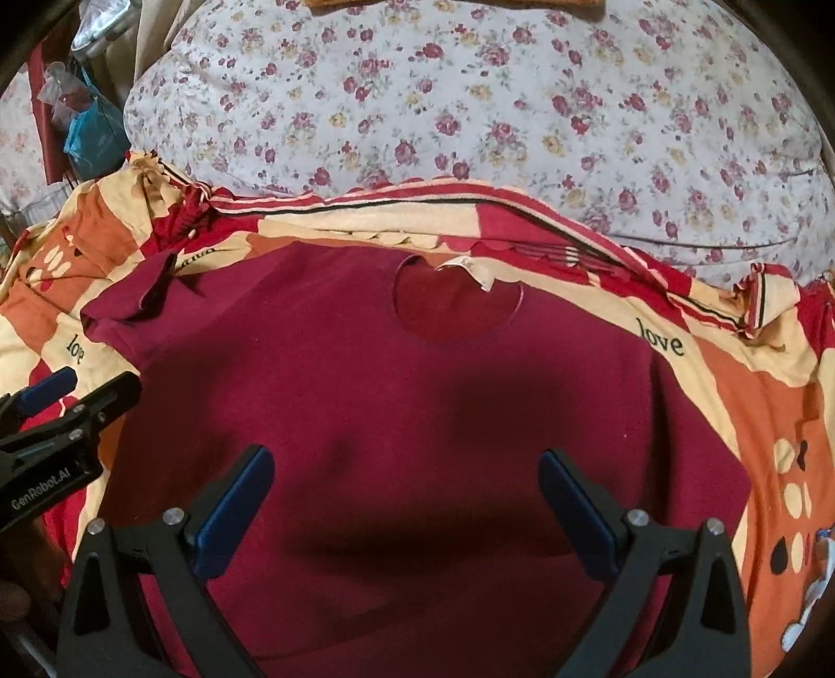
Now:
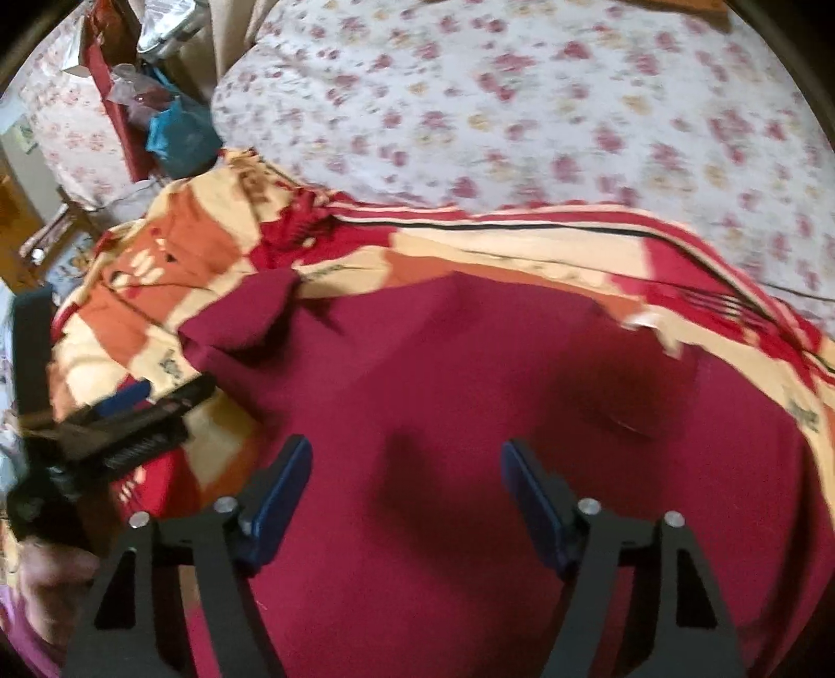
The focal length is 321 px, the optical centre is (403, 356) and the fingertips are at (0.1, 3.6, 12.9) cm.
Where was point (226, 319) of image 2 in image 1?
[118, 296]
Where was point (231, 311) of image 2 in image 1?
[122, 290]
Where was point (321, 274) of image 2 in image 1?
[197, 257]
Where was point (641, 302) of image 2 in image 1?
[465, 255]
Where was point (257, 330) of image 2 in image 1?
[139, 300]
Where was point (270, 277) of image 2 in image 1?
[153, 260]
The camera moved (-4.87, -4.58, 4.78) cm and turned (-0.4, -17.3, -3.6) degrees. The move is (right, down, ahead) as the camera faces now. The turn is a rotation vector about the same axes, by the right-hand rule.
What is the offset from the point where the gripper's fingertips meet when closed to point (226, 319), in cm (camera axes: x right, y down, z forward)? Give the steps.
Same point in image 1: (118, 296)
Lens distortion: too large to triangulate
Depth by eye: about 25.6 cm
Right of the camera: about -15.9 cm
Down from the camera: about -3.3 cm
From the fingertips = (right, down, depth) - fingertips = (-15.9, -3.3, 25.6) - (0.1, 3.6, 12.9) = (-16.0, -6.9, 12.7) cm
Between the fingers? no
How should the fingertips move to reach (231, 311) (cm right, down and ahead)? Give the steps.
Same point in image 1: (122, 290)
Lens distortion: too large to triangulate
Depth by eye: about 26.4 cm
Right of the camera: about -15.9 cm
Down from the camera: about -4.2 cm
From the fingertips = (right, down, depth) - fingertips = (-15.9, -4.2, 26.4) - (0.1, 3.6, 12.9) = (-16.0, -7.8, 13.5) cm
Between the fingers? no
